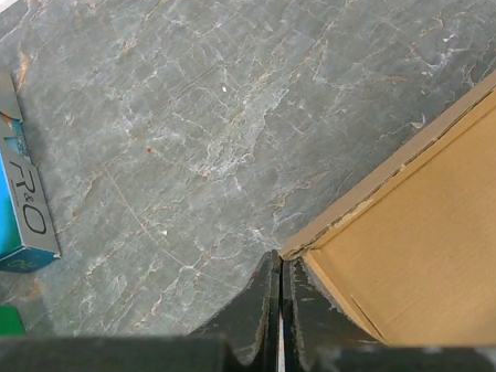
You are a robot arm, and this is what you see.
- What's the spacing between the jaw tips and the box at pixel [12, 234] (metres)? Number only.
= 0.256
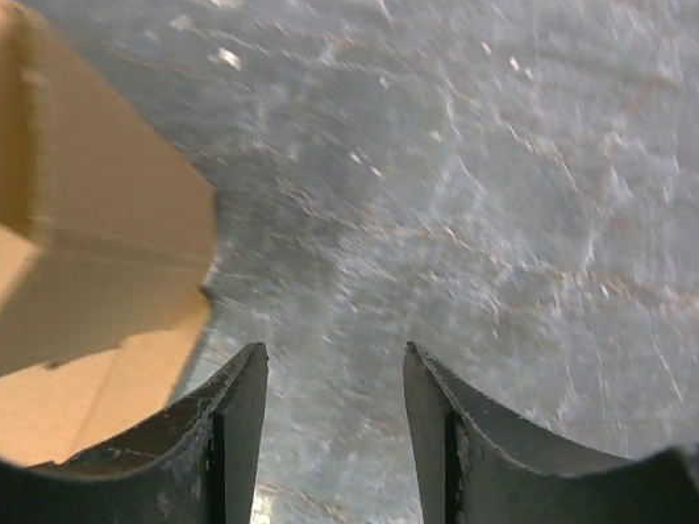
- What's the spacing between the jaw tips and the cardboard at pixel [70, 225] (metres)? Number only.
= 0.080
